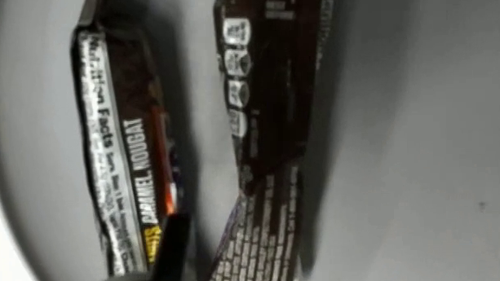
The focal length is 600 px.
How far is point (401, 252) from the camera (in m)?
0.219
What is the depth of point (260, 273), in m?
0.190
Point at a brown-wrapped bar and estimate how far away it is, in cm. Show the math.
Pixel: (130, 154)
Edge pixels: (83, 131), (167, 117)
Apparent size = √((167 - 83)² + (131 - 117)²) = 85 px
Physical size ≈ 2.5 cm
Distance from the camera = focal length · physical size / apparent size = 600 · 2.5 / 85 = 17.6 cm
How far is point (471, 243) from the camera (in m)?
0.217
